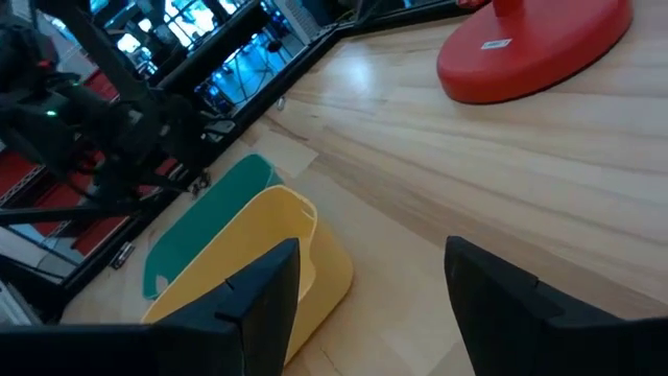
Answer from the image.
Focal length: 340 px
> Is the yellow tray near <277, 217> left or right of the fingertips from this viewpoint?
left
> Which way, up or down in the image, would the yellow tray near <277, 217> have to slide to end up at the red lamp near <527, 42>?
up
> Using the red lamp near <527, 42> as the anchor, say whether the yellow tray near <277, 217> is right or left of it in the image.
left
> Is 29 cm forward too far, in the sense that the gripper's fingertips would go past the yellow tray near <277, 217>? Answer yes or no.
yes
